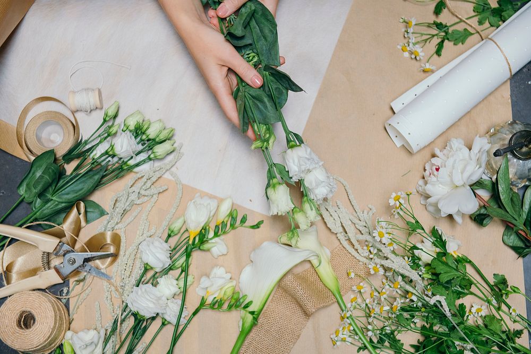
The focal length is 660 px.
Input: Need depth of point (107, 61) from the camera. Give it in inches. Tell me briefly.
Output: Somewhere near 35.3 inches.
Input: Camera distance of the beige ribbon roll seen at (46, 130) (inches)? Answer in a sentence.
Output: The depth is 34.2 inches.
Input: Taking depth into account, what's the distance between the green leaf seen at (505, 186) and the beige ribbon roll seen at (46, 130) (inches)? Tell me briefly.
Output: Around 23.1 inches, point to point.
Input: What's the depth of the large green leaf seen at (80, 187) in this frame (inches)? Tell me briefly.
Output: Close to 32.8 inches.
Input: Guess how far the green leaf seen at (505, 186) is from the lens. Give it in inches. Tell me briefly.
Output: Approximately 31.7 inches.
